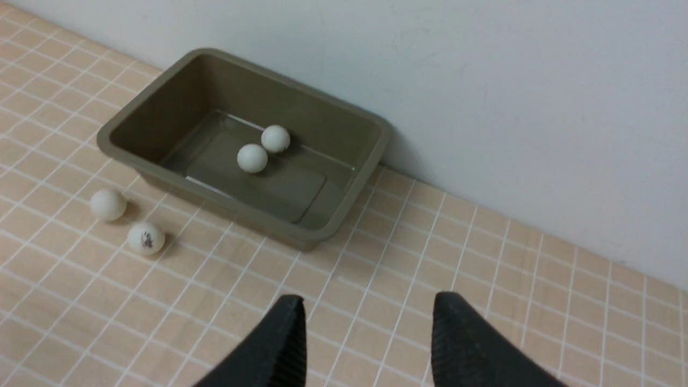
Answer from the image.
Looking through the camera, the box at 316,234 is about 52 centimeters away.
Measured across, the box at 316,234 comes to 30 centimeters.
